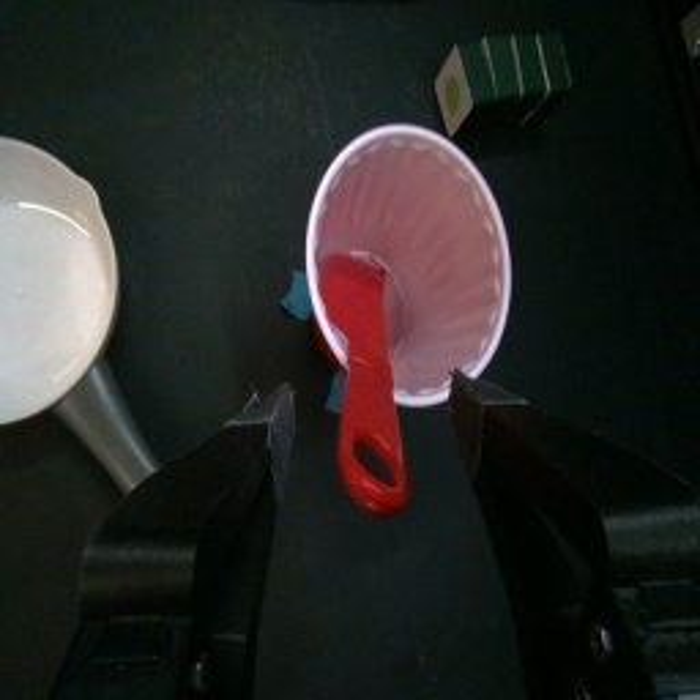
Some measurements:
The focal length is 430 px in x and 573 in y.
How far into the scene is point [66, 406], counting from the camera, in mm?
249 mm.
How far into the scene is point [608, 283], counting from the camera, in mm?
365 mm.
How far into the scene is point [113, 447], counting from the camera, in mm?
249 mm.
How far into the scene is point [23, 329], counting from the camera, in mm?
257 mm.
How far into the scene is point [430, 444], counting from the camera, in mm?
310 mm.
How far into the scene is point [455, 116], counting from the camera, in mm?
344 mm.
